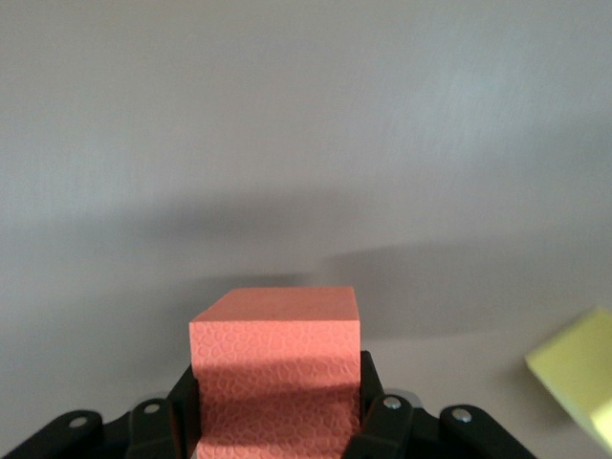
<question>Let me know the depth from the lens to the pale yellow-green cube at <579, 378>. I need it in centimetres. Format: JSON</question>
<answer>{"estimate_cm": 21.0}</answer>
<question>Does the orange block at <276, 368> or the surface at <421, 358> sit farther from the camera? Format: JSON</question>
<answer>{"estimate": "surface at <421, 358>"}</answer>
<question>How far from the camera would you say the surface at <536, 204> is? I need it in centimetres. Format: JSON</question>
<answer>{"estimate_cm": 23.5}</answer>
